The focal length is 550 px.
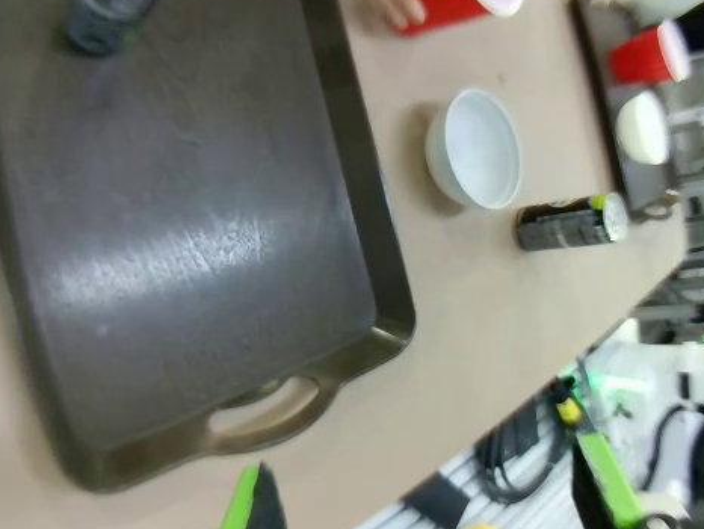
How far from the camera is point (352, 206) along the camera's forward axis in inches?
17.00

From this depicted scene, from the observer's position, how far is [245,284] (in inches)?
14.50

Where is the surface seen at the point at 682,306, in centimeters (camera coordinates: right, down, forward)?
(178.5, 23.7, 259.7)

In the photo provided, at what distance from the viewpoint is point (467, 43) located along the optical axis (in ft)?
1.830

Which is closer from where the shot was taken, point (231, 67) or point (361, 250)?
point (231, 67)

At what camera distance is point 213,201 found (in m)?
0.357

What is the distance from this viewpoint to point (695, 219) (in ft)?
7.768

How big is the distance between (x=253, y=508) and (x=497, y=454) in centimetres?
69.4

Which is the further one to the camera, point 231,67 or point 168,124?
point 231,67

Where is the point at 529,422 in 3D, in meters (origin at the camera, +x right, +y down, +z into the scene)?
(0.271, 0.246, 0.793)

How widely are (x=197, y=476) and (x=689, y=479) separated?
246.8 centimetres

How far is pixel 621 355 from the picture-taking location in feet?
3.185

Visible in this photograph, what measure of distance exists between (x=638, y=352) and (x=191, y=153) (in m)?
0.919

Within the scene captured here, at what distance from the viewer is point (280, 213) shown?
390mm

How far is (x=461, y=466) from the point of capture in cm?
71.1

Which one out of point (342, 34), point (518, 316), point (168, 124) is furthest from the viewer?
point (518, 316)

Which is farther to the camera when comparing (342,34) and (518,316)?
(518,316)

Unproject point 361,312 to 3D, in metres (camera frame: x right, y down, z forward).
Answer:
(0.007, 0.038, 0.432)

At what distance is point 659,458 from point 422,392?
0.840m

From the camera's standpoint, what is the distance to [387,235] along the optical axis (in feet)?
1.397

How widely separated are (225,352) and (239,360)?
0.037ft

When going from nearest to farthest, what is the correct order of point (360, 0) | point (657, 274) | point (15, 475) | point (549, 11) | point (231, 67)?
point (15, 475), point (231, 67), point (360, 0), point (549, 11), point (657, 274)

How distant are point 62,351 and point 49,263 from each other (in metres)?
0.051
